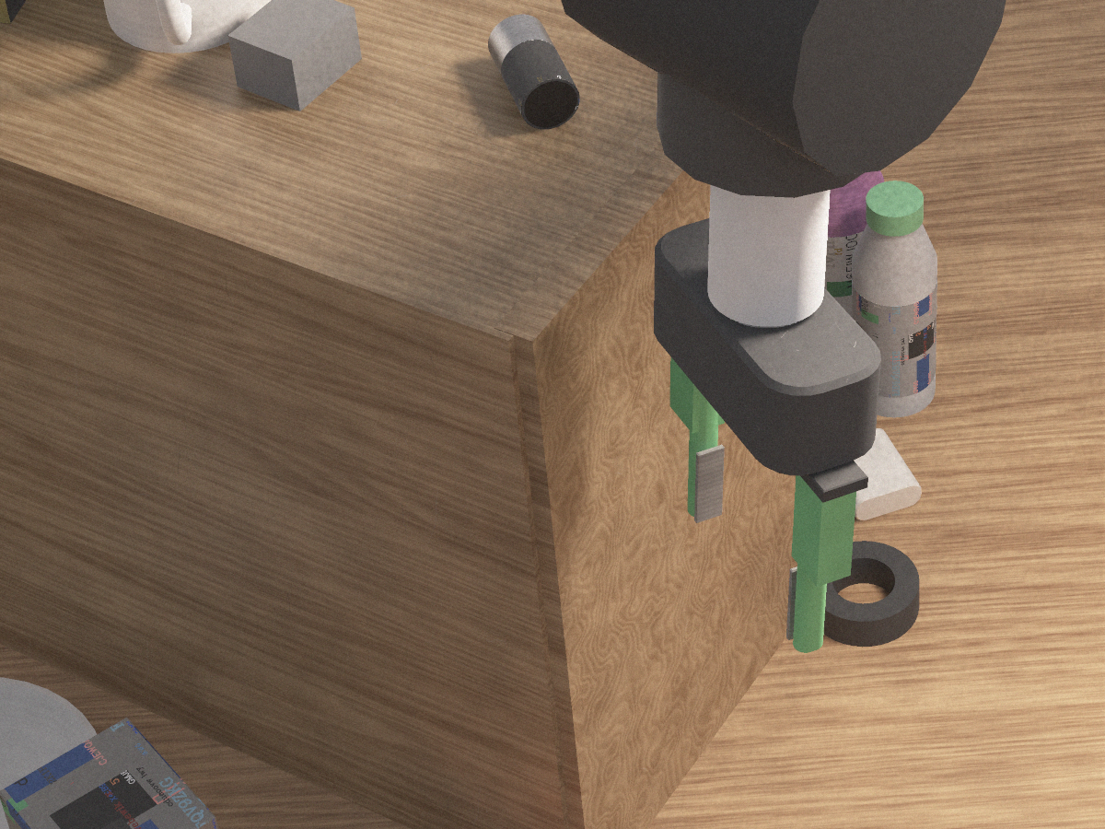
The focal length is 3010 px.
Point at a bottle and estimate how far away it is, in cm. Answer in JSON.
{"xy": [898, 296], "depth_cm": 158.8}
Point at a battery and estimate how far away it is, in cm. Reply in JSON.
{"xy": [533, 72], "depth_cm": 126.5}
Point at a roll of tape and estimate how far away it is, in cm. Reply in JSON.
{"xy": [882, 612], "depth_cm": 151.9}
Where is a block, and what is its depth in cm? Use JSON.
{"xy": [295, 50], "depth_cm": 128.6}
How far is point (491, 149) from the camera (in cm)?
127.0
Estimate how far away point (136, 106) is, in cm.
131.1
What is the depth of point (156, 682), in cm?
151.0
